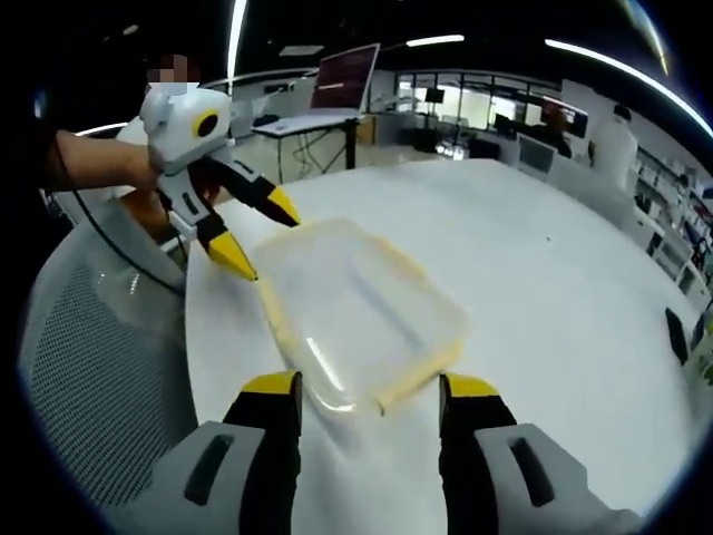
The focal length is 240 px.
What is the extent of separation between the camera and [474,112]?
3585 mm

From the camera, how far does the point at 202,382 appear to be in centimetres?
16.0

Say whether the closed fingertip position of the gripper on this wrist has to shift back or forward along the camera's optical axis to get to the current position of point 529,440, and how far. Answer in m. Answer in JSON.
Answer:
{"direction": "back", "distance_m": 0.084}

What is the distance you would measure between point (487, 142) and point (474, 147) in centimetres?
29.8

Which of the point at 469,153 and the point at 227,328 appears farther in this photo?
the point at 469,153

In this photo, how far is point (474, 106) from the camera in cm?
352.0

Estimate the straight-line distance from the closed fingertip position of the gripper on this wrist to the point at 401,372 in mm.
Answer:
42

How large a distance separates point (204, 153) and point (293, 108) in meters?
5.530

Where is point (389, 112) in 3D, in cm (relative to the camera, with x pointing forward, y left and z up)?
(433.2, -49.5, 350.6)

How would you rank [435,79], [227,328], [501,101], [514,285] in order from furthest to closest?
[435,79]
[501,101]
[514,285]
[227,328]

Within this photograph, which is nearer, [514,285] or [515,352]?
[515,352]

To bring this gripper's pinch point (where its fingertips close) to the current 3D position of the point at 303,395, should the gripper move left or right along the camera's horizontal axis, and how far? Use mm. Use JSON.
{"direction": "left", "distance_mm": 62}

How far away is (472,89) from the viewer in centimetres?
334.3

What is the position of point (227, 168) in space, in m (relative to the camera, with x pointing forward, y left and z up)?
(0.186, 0.136, 0.100)

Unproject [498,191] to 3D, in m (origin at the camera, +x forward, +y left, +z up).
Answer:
(0.547, -0.359, 0.219)

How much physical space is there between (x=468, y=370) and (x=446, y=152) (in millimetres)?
4690

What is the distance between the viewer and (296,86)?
3931 mm

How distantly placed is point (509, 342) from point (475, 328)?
4.1 cm

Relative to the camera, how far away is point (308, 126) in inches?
19.60

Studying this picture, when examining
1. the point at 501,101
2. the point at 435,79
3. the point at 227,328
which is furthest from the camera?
the point at 435,79

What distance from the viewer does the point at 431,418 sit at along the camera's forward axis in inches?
5.93

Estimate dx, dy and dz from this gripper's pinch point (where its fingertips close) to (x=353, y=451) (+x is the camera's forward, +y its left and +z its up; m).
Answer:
(0.004, 0.021, -0.073)

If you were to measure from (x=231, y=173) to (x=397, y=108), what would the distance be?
5507mm

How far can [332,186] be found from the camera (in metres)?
0.505

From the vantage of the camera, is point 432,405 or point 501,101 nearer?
point 432,405

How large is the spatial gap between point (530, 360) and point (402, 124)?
16.820 feet

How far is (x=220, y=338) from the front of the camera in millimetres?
201
